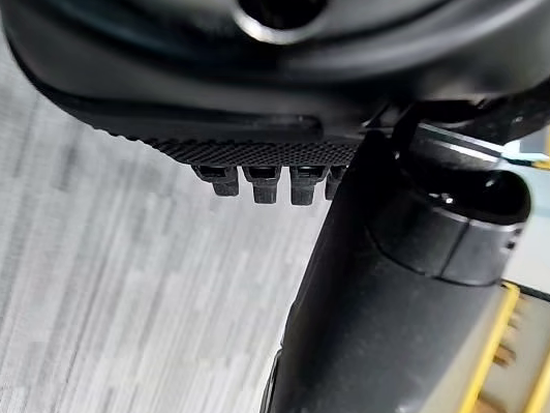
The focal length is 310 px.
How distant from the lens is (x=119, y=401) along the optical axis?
78.6 cm

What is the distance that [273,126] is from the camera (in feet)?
0.211

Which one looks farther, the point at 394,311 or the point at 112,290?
the point at 112,290

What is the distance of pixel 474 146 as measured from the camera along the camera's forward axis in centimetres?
5.9

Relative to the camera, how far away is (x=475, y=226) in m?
0.055

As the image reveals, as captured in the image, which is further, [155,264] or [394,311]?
[155,264]

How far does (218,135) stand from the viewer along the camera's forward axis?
7.1 cm

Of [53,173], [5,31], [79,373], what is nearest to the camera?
[5,31]

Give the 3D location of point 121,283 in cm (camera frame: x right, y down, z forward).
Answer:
(-33.5, 16.9, 69.8)

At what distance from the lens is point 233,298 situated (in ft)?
3.223

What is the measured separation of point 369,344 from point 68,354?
79.2 centimetres

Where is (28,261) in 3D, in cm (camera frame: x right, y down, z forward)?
(-42.7, 9.6, 56.2)

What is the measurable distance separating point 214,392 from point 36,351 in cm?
62.7

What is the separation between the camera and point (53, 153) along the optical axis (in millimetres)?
547

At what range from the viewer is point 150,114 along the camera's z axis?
0.062m

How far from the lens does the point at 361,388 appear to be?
72 millimetres

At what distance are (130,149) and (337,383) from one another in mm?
652

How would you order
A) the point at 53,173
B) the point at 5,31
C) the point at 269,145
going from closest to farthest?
the point at 5,31
the point at 269,145
the point at 53,173

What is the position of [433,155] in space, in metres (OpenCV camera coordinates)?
(0.031, -0.010, 0.061)

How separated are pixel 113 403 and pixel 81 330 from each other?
0.827ft

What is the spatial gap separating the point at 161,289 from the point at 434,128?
32.05 inches

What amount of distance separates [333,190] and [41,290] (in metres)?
0.653
